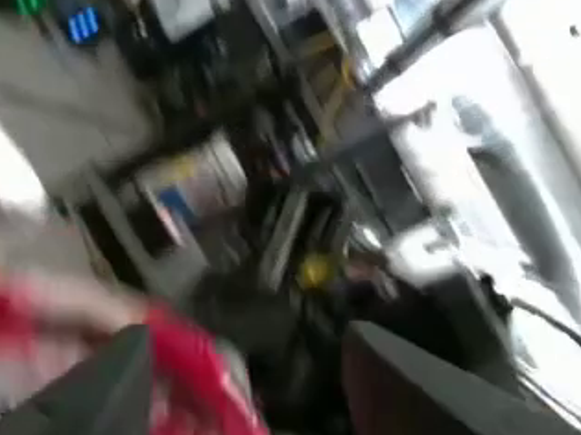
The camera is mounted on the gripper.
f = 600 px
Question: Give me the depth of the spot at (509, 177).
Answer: 4.39 m.

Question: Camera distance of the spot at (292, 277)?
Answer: 0.29 m.

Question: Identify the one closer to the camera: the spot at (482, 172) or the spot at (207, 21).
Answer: The spot at (482, 172).

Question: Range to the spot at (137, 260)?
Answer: 1.02 m.

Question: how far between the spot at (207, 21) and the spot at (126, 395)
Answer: 5.75 m.

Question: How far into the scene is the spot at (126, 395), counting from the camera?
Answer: 0.08 m.

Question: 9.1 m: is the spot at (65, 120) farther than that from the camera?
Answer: No.

